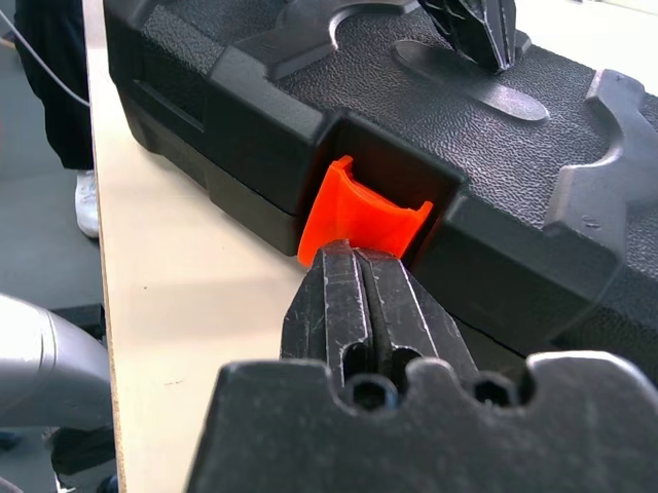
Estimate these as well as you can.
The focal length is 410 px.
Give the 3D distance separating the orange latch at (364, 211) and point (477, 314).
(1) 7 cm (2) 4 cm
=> 2
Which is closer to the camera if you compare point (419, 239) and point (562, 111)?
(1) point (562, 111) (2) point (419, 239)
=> 2
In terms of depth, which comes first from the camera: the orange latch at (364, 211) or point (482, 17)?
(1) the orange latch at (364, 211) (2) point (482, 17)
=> 1
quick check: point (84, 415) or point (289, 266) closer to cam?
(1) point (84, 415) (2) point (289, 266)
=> 2
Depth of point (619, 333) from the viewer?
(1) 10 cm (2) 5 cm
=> 1
